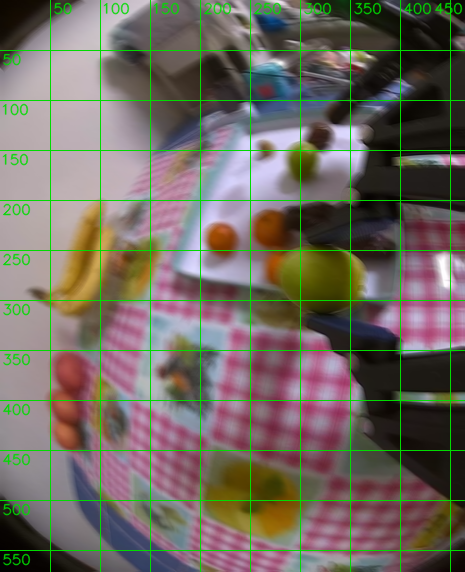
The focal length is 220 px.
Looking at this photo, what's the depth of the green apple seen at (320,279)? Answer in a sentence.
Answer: In camera coordinates, the green apple seen at (320,279) has a depth of 10.1 cm.
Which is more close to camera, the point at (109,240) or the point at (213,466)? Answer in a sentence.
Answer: Of the point at (213,466) and the point at (109,240), the one nearer the lens is the point at (213,466).
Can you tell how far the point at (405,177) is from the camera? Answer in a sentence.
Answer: The point at (405,177) sits 4.6 cm from the camera.
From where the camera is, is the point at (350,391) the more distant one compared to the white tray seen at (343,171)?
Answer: Nope
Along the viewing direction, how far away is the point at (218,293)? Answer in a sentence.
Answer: Judging by eye, the point at (218,293) is 23.4 cm from the camera.
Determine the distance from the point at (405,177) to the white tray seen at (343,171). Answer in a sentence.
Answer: From the point at (405,177) to the white tray seen at (343,171) it is 21.3 cm.
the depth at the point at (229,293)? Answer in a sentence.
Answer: The point at (229,293) has a depth from the camera of 22.8 cm.
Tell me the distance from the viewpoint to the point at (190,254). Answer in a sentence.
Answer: The estimated depth of the point at (190,254) from the camera is 25.8 cm.
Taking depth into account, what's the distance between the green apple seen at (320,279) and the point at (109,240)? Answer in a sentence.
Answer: Measured point to point, the green apple seen at (320,279) and the point at (109,240) are 33.0 cm apart.
